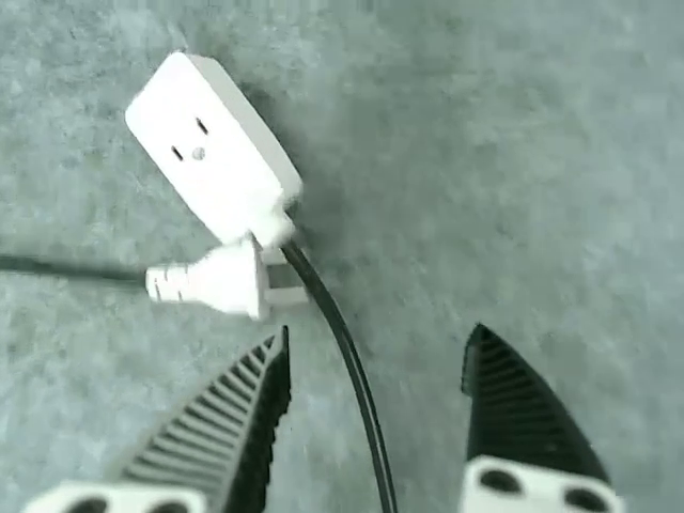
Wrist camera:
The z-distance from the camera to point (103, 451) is 14.7cm.
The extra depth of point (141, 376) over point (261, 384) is 4.1cm.
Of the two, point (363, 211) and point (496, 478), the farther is point (363, 211).
